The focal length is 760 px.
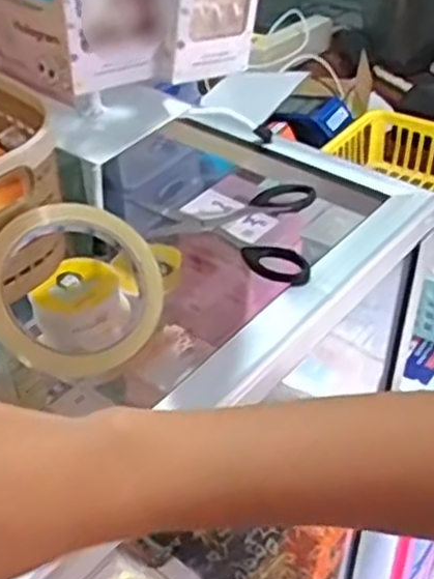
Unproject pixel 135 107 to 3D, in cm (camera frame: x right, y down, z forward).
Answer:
(-6.2, -13.9, 59.8)

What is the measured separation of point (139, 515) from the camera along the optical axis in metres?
0.278

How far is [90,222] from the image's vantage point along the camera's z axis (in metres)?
0.442

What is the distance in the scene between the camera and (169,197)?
2.758 feet

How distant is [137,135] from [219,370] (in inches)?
8.92

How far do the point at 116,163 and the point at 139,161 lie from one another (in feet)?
0.077

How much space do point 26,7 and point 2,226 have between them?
133 mm

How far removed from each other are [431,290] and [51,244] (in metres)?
0.407

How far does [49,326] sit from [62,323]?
0.043 feet

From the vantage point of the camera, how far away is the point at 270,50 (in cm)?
124.6

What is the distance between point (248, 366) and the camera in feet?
1.460

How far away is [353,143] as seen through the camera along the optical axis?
1.022 metres

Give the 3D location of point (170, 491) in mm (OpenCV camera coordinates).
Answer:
(-17, 75, 280)

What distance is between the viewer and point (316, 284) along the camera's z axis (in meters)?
0.487

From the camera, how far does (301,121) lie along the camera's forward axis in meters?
1.042

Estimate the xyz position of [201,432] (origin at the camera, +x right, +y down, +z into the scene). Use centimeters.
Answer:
(-0.6, 5.6, 29.6)

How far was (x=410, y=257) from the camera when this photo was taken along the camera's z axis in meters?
0.571

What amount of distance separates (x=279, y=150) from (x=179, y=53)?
14.4cm
